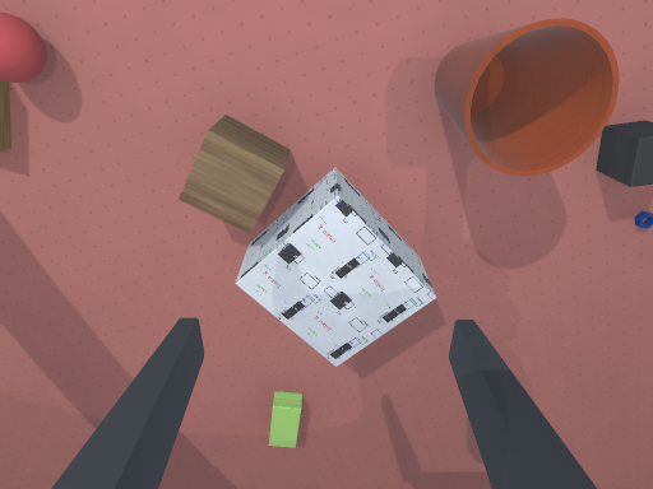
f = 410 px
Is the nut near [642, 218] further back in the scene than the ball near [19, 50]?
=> Yep.
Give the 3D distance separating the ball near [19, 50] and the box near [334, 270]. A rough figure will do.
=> The direct distance between the ball near [19, 50] and the box near [334, 270] works out to 25 cm.
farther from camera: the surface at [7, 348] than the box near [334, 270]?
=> Yep.
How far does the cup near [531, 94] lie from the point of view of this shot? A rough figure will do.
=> Looking through the camera, the cup near [531, 94] is about 27 cm away.
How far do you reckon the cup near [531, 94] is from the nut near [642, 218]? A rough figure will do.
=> Measured point to point, the cup near [531, 94] and the nut near [642, 218] are 17 cm apart.
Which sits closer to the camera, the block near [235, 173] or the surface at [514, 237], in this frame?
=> Of the two, the block near [235, 173] and the surface at [514, 237], the one nearest the camera is the block near [235, 173].
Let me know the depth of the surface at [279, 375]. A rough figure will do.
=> In this image, the depth of the surface at [279, 375] is roughly 44 cm.
